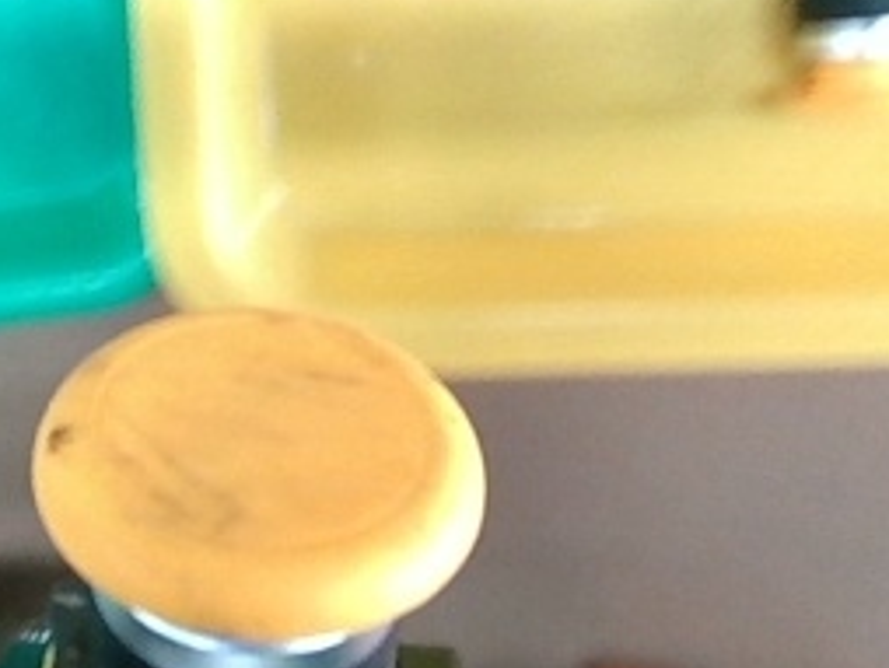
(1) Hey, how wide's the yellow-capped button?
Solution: approx. 4.0 centimetres
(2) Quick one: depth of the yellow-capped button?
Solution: approx. 11.8 centimetres
